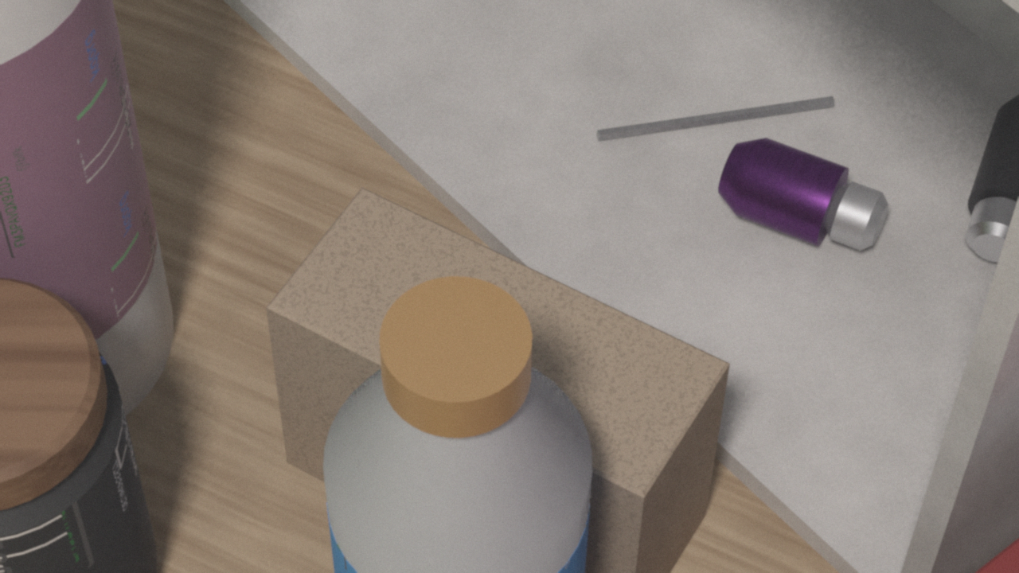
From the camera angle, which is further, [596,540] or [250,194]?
[250,194]

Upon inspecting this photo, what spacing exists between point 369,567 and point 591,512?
0.075m

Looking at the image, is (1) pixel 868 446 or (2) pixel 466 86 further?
(2) pixel 466 86

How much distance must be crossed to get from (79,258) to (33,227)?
21 mm

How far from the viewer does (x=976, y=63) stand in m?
0.677

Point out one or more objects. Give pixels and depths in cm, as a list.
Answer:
- bottle (458, 446): 45.1 cm

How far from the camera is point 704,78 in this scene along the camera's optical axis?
673mm

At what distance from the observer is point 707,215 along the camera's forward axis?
2.109 feet

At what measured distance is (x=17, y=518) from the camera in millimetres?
503

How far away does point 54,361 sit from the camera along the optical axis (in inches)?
19.92

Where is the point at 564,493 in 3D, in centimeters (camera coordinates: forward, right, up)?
(47.0, 1.1, -4.3)

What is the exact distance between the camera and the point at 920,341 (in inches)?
24.34

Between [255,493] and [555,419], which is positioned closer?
[555,419]

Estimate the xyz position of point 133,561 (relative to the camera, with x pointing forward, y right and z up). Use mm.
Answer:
(551, -92, -67)

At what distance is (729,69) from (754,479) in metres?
0.141

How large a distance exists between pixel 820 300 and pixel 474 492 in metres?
0.197

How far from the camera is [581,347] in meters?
0.537

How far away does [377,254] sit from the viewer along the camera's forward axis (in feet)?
1.811
